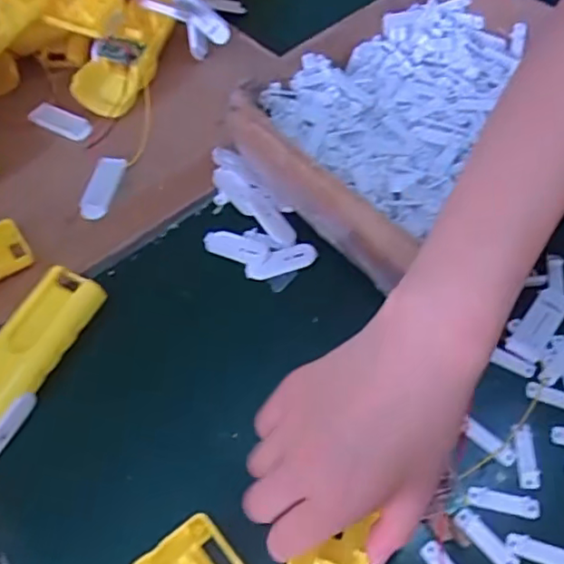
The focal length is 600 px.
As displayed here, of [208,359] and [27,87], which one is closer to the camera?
[208,359]

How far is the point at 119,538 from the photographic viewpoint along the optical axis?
1.105 ft

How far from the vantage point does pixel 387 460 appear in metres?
0.260

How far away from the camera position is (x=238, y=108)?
0.409 meters

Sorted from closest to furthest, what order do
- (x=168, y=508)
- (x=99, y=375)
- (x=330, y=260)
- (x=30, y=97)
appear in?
(x=168, y=508)
(x=99, y=375)
(x=330, y=260)
(x=30, y=97)

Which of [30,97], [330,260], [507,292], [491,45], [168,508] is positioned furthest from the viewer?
[30,97]

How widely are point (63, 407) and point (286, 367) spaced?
14.1 centimetres

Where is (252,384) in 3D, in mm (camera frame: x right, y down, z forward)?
(-19, 65, 382)

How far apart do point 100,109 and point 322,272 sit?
0.249 metres

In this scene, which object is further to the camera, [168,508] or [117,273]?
[117,273]

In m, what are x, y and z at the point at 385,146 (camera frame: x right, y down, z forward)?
(0.075, -0.098, 0.433)

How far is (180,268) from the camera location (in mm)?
428

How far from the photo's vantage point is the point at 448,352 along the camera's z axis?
256 mm

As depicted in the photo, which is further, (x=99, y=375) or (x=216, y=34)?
(x=216, y=34)

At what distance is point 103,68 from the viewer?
50.9cm

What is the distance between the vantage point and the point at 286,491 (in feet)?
0.914

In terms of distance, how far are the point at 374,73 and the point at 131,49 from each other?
204 mm

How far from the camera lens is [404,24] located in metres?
0.474

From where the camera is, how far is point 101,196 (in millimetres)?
455

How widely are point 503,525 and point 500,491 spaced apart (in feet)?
0.059

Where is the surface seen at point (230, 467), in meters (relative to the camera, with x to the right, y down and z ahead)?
(-0.030, 0.109, 0.355)

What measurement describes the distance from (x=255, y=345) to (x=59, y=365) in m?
0.126

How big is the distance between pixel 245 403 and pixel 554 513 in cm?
18.6
